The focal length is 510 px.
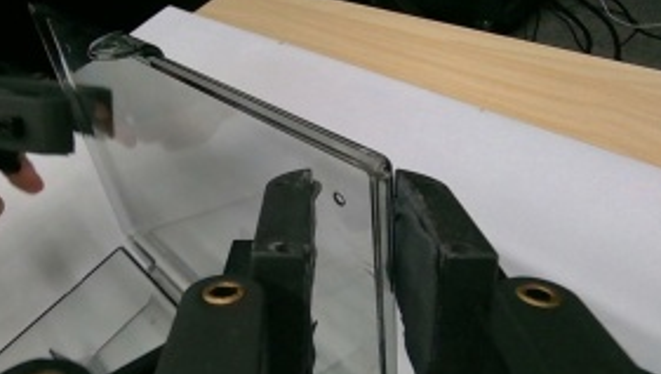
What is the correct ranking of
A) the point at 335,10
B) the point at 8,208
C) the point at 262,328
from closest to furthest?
1. the point at 262,328
2. the point at 8,208
3. the point at 335,10

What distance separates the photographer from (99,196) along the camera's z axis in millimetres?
374

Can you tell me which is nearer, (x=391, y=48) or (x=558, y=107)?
(x=558, y=107)

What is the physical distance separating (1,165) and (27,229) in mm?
136

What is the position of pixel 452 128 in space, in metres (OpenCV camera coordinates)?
(0.075, -0.037, 0.321)

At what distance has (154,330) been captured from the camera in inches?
10.88

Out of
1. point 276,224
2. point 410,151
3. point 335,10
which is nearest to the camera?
point 276,224

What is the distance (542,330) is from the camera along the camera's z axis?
67mm

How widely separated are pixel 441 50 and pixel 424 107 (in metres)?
0.10

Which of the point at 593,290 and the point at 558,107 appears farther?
the point at 558,107

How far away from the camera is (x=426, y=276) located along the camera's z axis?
8.4 cm

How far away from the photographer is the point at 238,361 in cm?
5.8

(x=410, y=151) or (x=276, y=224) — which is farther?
(x=410, y=151)

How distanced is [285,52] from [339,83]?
7.7 centimetres

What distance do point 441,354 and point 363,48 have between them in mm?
390

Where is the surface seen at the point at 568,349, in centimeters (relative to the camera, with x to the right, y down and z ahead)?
(2.8, 2.0, 6.4)

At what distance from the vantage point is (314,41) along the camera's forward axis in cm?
47.3

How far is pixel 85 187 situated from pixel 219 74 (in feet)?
0.48

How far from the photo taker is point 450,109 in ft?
1.09

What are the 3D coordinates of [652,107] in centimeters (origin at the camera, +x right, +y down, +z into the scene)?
(19.4, -4.9, 31.8)

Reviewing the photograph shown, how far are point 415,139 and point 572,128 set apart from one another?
98mm

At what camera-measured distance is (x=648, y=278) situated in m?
0.23

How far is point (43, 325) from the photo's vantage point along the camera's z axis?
24.6 cm
